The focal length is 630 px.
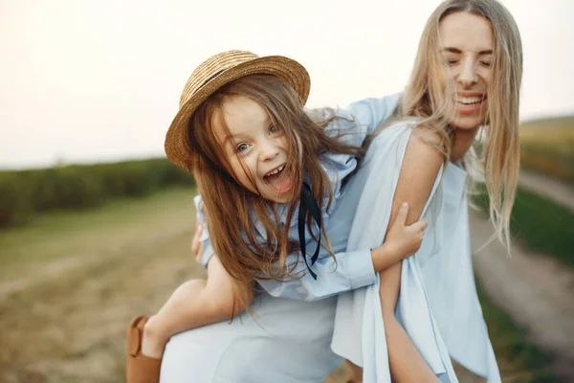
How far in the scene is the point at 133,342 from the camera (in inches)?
99.2

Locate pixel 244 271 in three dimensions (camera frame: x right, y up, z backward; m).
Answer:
(-0.14, -0.27, -2.12)

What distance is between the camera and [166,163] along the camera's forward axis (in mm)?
9250

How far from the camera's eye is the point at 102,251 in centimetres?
704

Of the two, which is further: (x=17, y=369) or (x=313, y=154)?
(x=17, y=369)

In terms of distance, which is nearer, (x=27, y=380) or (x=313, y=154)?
(x=313, y=154)

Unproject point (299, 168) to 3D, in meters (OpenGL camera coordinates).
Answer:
(0.04, 0.07, -1.99)

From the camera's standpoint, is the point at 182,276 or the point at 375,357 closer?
the point at 375,357

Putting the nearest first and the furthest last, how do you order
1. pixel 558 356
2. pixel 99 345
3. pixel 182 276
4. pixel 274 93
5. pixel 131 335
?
pixel 274 93 < pixel 131 335 < pixel 558 356 < pixel 99 345 < pixel 182 276

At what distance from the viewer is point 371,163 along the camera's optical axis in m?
2.23

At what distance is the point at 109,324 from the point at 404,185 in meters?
3.48

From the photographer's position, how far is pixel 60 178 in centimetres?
775

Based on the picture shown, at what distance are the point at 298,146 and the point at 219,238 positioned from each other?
417mm

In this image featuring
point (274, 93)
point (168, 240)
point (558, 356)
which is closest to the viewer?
point (274, 93)

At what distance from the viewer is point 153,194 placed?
29.6ft

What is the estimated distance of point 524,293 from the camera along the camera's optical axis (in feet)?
15.7

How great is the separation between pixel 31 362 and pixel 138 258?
2585mm

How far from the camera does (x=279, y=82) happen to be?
6.82ft

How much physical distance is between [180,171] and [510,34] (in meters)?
7.72

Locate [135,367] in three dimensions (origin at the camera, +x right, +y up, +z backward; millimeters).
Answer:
(-605, -700, -2498)

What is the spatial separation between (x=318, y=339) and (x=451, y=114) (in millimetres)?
968

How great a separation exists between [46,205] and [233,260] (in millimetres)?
6161

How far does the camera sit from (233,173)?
81.1 inches
